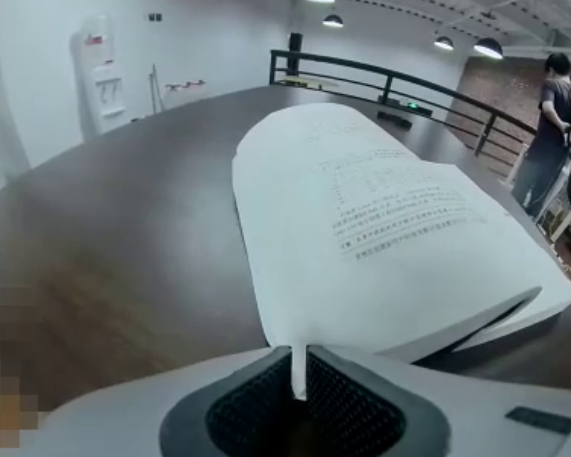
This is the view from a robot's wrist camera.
Which is nearer to the camera, would you say: the railing at pixel (492, 115) or the surface at (246, 82)? -> the railing at pixel (492, 115)
Give the depth of the surface at (318, 67) relative to the camera. Answer in metres. -> The depth is 5.41 meters.
Report the point-to-point distance between the railing at pixel (492, 115) and the surface at (246, 82). Answer in metres. -> Just about 4.37 meters.
I need to know: is the surface at (206, 41) over 6.4 meters from the camera? -> No
Estimate the camera's range to the surface at (153, 242). Answer in metres. -> The surface at (153, 242) sits about 0.17 meters away.
